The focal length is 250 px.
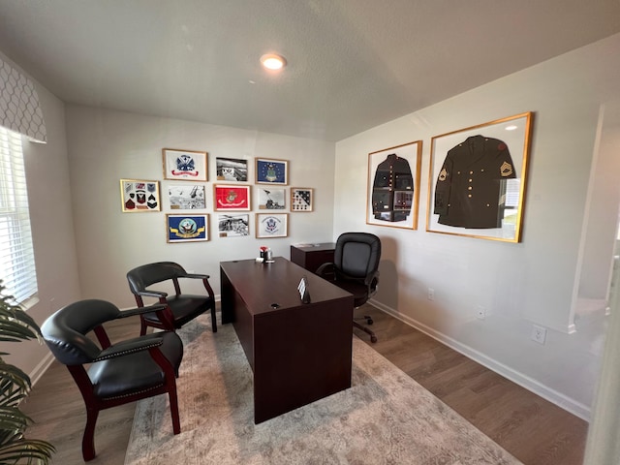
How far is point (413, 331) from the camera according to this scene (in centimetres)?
276

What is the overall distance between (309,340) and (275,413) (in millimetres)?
507

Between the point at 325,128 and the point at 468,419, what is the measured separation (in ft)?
10.7

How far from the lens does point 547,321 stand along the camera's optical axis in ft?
5.93

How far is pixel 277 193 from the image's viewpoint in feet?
12.2

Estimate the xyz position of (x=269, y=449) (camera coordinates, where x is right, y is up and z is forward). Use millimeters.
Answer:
(-228, -1234, 1413)

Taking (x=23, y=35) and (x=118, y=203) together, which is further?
(x=118, y=203)

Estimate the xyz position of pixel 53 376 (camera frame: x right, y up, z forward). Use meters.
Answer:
(-2.07, -1.16, 2.01)

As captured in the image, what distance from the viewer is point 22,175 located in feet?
6.39

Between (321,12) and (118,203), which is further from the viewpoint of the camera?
(118,203)

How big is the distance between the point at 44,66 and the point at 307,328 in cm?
280

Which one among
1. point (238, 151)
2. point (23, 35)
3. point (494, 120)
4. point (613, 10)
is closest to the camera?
point (613, 10)

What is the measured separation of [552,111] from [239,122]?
3.01 m

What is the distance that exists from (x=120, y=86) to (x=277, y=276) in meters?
2.22

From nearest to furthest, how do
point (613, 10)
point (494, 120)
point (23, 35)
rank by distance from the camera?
point (613, 10)
point (23, 35)
point (494, 120)

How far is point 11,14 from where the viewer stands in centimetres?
139

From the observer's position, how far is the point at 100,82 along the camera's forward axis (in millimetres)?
2172

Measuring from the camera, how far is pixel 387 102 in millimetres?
2502

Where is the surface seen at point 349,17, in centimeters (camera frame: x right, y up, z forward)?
(22, 121, 140)

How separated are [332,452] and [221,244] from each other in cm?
270

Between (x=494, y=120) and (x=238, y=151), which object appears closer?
(x=494, y=120)

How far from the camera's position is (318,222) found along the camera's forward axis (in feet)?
13.5

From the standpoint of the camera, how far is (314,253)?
11.4 ft
